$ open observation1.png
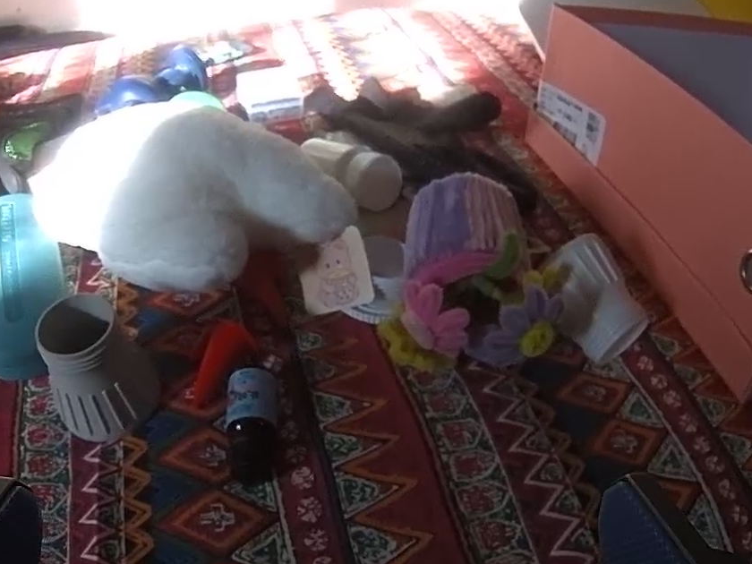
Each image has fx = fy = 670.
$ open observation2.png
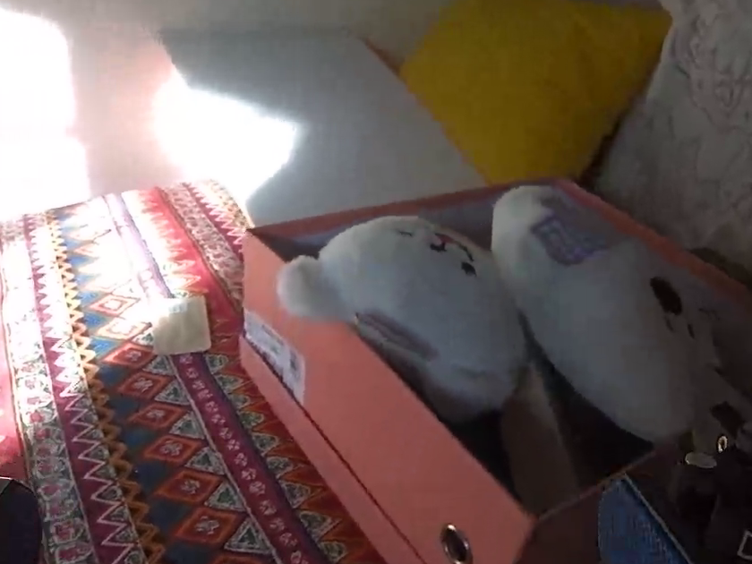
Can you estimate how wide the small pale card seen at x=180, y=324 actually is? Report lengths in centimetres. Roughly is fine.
Approx. 5 centimeters

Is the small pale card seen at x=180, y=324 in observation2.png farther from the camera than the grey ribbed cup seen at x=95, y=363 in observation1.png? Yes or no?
Yes

